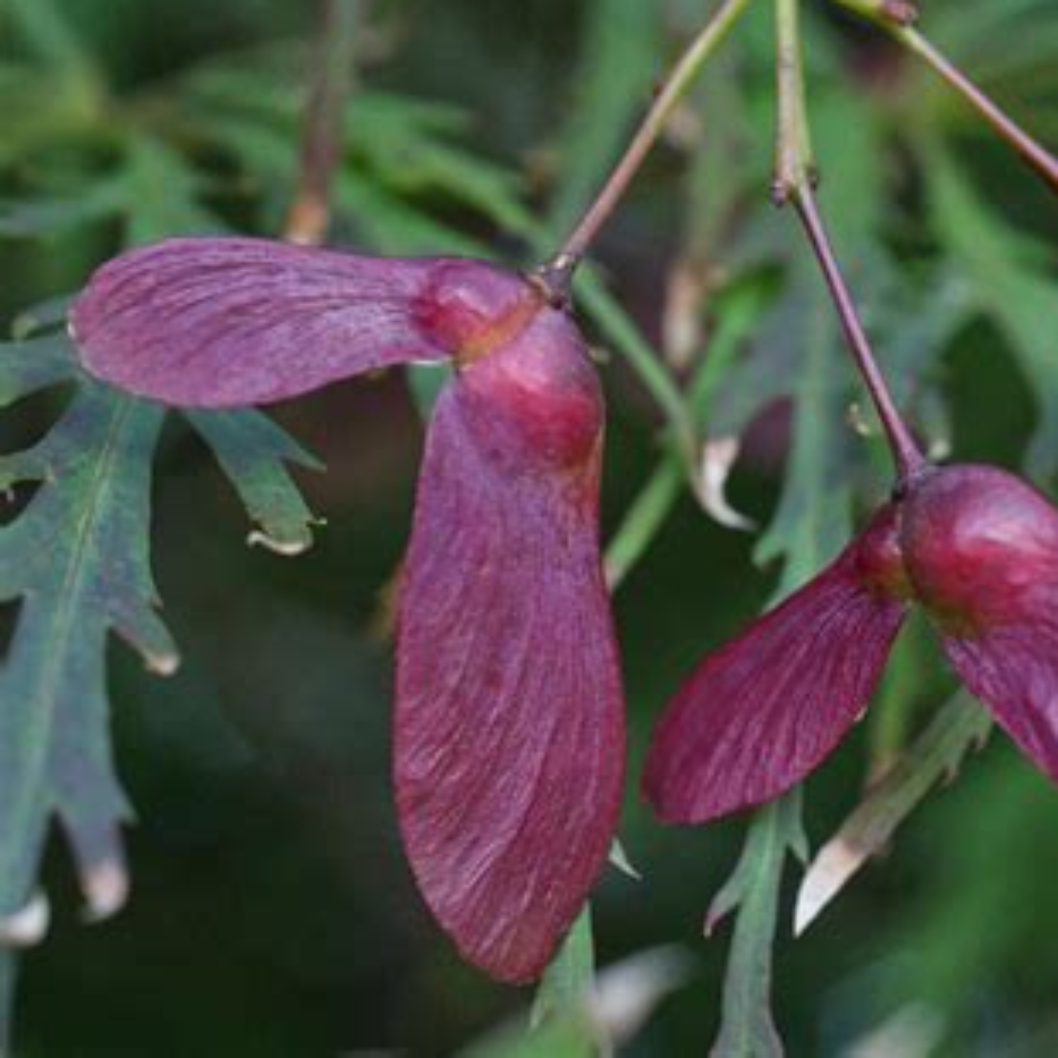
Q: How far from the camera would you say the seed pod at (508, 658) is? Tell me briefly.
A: The seed pod at (508, 658) sits about 11 cm away.
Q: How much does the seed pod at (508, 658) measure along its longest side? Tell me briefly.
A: About 2 cm, I think.
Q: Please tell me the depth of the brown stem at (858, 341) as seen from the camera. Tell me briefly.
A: About 12 cm from the camera.
